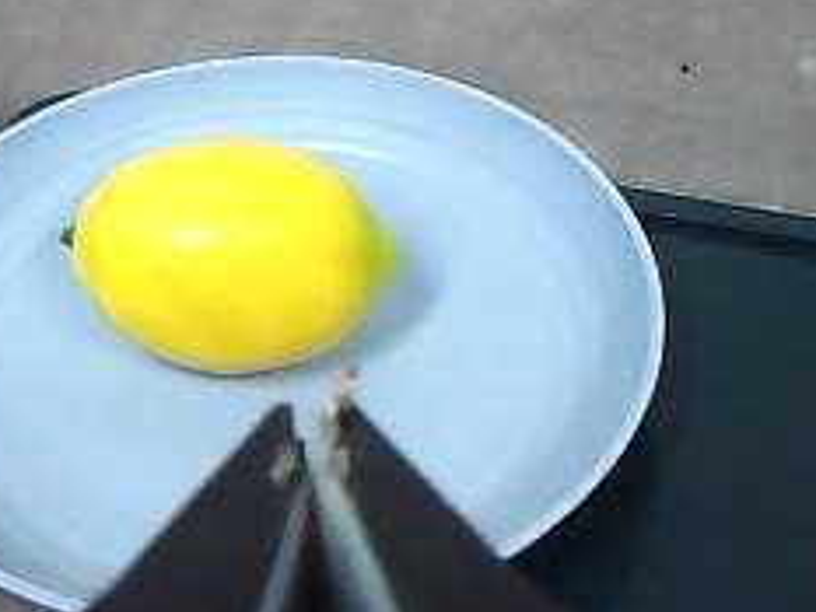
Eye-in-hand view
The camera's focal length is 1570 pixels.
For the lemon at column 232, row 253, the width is 76 mm.
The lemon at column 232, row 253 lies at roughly 362 mm from the camera.
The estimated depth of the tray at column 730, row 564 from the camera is 348 mm.
